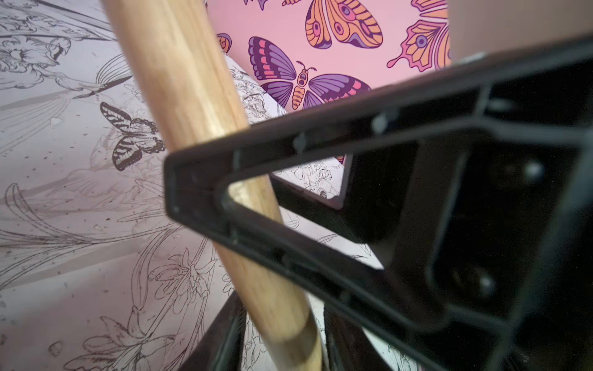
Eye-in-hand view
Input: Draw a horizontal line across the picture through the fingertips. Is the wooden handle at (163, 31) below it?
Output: no
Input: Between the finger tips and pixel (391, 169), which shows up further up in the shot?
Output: pixel (391, 169)
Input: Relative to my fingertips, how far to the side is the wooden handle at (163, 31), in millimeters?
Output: 28 left
